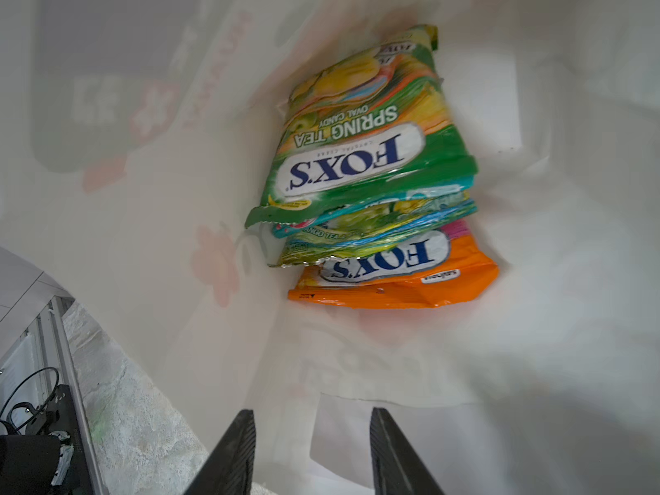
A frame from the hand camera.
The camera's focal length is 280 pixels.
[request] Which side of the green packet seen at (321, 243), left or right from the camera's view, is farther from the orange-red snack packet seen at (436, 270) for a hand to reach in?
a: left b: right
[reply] a: left
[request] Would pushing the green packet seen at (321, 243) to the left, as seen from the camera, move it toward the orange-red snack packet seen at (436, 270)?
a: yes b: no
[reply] b: no
